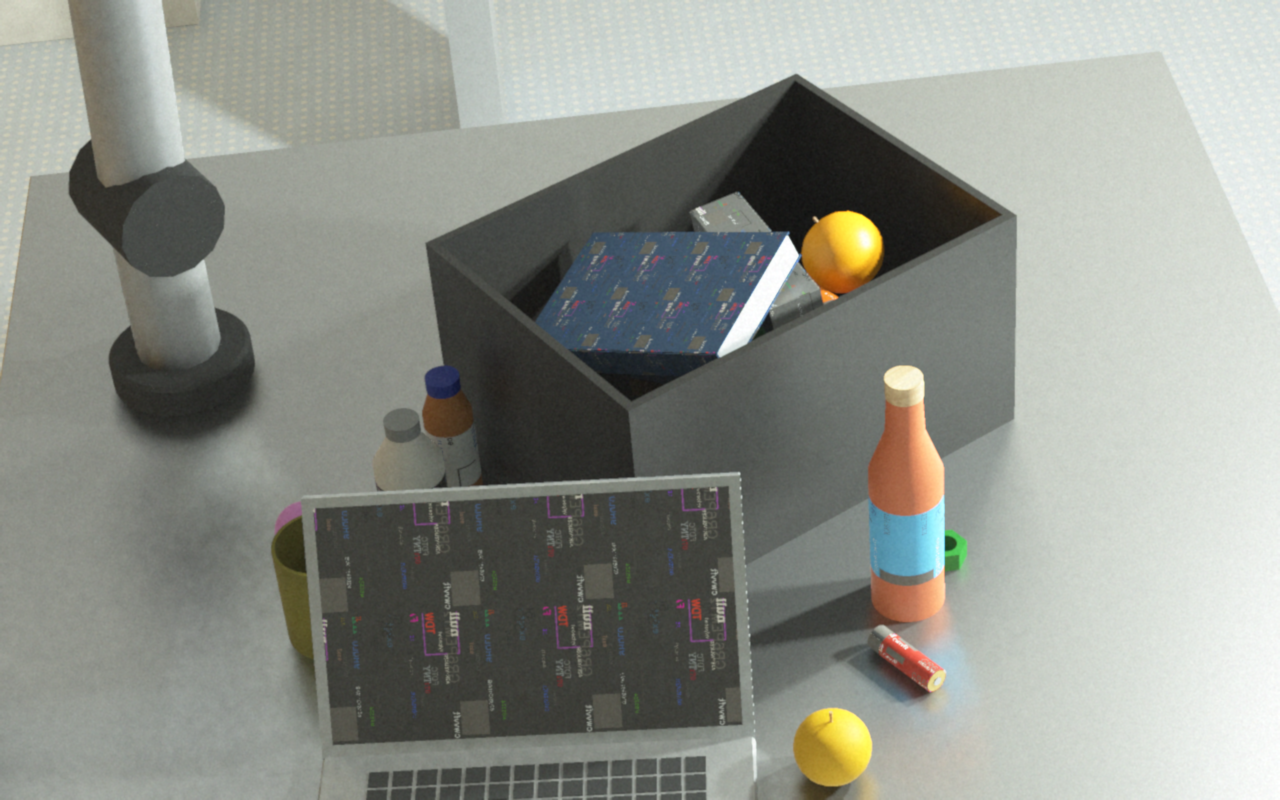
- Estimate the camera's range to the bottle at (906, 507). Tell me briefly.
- Approximately 2.21 m.
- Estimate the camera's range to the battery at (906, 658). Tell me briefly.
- Approximately 2.22 m.
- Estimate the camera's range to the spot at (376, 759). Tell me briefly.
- Approximately 2.19 m.
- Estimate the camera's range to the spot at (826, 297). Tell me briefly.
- Approximately 2.38 m.
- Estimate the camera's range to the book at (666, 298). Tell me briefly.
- Approximately 2.33 m.
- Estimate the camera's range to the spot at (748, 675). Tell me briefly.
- Approximately 2.17 m.
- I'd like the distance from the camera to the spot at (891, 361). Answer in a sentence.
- I'd estimate 2.34 m.
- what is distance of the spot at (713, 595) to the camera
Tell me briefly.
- Around 2.16 m.
